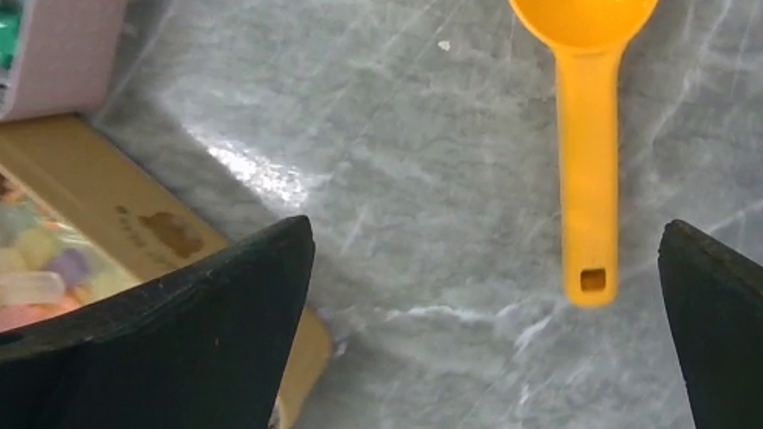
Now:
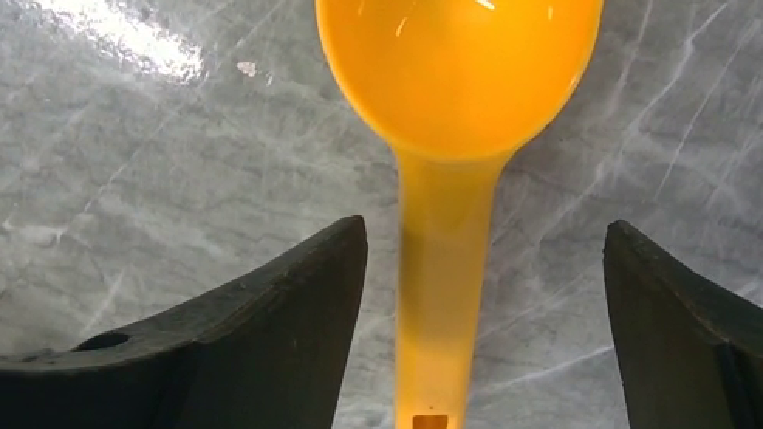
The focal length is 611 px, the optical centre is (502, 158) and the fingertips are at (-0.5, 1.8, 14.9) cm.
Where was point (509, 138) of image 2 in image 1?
[621, 35]
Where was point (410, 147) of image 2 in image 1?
[561, 46]
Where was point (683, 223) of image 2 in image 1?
[755, 114]
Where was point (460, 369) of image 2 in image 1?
[610, 226]
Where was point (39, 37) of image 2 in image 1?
[320, 45]
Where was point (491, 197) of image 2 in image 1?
[616, 78]
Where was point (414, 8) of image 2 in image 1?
out of view
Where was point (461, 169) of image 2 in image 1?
[594, 58]
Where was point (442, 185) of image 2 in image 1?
[584, 70]
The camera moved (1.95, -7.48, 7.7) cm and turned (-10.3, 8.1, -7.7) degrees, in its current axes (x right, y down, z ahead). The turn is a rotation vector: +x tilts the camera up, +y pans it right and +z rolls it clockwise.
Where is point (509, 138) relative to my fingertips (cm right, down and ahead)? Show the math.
Same point in image 1: (621, 35)
Lens distortion: small
With the camera's turn undone = (621, 35) rotated by (10.3, -8.1, 7.7) degrees = (560, -69)
Parallax in y = -69 - 138 = -207 px
Pixels from centre = -69 - 158 = -227 px
Depth = (focal length * move down - pixels from centre * move ahead) / parallax = (611 * (-7.48) - (-227) * 7.7) / (-207) = (-4570.28 - (-1747.9)) / (-207) = -2822.38 / (-207) = 13.6 cm
Right of the camera = (x - centre x) * depth / focal length = (509 - 502) * 13.6 / 611 = 0.2 cm
Down from the camera = (y - centre y) * depth / focal length = (138 - 158) * 13.6 / 611 = -0.4 cm
From the fingertips = (right, down, depth) - fingertips = (0.2, -0.4, 13.6) - (-0.5, 1.8, 14.9) = (0.7, -2.2, -1.3) cm
Is that point where the fingertips would close? no
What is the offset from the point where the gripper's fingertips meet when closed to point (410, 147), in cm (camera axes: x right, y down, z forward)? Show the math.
Same point in image 1: (561, 46)
Lens distortion: small
With the camera's turn undone = (561, 46) rotated by (10.3, -8.1, 7.7) degrees = (498, -68)
Parallax in y = -68 - 147 = -215 px
Pixels from centre = -68 - 158 = -226 px
Depth = (focal length * move down - pixels from centre * move ahead) / parallax = (611 * (-7.48) - (-226) * 7.7) / (-215) = (-4570.28 - (-1740.2)) / (-215) = -2830.08 / (-215) = 13.2 cm
Right of the camera = (x - centre x) * depth / focal length = (410 - 502) * 13.2 / 611 = -2.0 cm
Down from the camera = (y - centre y) * depth / focal length = (147 - 158) * 13.2 / 611 = -0.2 cm
From the fingertips = (right, down, depth) - fingertips = (-2.0, -0.2, 13.2) - (-0.5, 1.8, 14.9) = (-1.5, -2.0, -1.7) cm
Is that point where the fingertips would close? no
